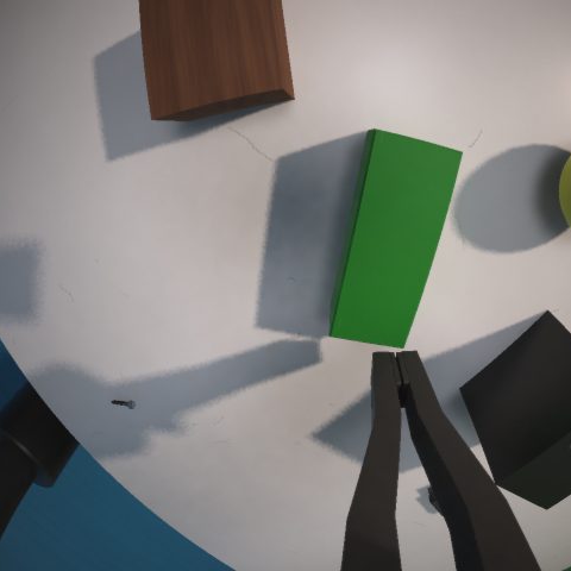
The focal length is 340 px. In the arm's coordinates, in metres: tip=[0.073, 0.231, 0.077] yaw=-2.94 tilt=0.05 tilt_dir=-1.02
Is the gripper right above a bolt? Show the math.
Bolt: at (124, 403)
Where the gripper would land: (384, 325)
Error right in the picture ≈ -0.146 m
Error up in the picture ≈ -0.057 m
Picture right, in the arm's axes = (cos(yaw), sin(yaw)) = (cos(-2.94), sin(-2.94)) = (-0.980, -0.200)
Picture up, in the arm's axes = (-sin(yaw), cos(yaw)) = (0.200, -0.980)
Move = error right · picture right + error up · picture up = -0.146 · (-0.980, -0.200) + (-0.057) · (0.200, -0.980) = (0.132, 0.085) m
New position = tip + move = (0.073, 0.231) + (0.132, 0.085) = (0.205, 0.316) m
Length of the move = √(0.132² + 0.085²) = 0.157 m
Lined up (within 0.02 m)? 0.157 ≥ 0.02, so no
